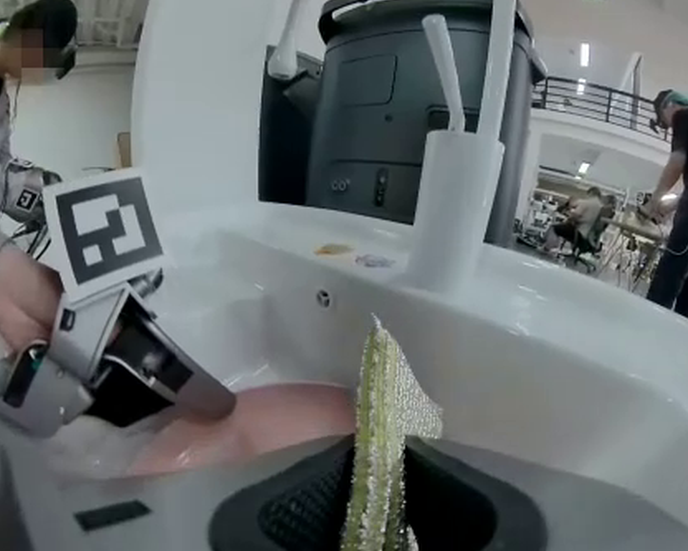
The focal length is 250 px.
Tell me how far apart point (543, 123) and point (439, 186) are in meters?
6.19

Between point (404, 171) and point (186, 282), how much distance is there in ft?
1.51

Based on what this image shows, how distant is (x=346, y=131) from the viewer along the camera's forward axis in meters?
0.59

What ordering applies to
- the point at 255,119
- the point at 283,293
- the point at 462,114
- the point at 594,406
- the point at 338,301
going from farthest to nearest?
the point at 255,119 > the point at 283,293 > the point at 338,301 > the point at 462,114 > the point at 594,406

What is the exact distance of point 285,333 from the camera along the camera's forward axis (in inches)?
11.28

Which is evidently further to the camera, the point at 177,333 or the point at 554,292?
the point at 177,333

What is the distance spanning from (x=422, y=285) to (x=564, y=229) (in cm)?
429.3

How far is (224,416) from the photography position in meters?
0.17

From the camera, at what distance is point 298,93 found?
0.80 m

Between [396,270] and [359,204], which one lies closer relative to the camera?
[396,270]

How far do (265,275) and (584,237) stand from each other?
13.921ft

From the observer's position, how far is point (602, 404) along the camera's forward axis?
8.6cm

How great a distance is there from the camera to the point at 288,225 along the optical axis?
1.206ft

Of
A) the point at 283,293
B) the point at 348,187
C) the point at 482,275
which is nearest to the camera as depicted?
the point at 482,275

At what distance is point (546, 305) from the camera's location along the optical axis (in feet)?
0.49

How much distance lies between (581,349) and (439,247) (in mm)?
116

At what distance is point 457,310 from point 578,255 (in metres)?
4.30

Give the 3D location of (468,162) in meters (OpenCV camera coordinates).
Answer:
(0.077, -0.075, 0.144)

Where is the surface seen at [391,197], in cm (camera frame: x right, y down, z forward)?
(10.3, -17.8, 55.6)

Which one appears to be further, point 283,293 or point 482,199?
point 283,293

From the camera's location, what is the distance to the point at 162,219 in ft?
1.38

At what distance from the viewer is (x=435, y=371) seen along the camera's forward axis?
16.5 centimetres

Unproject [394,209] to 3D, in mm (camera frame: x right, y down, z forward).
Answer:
(111, -152, 557)
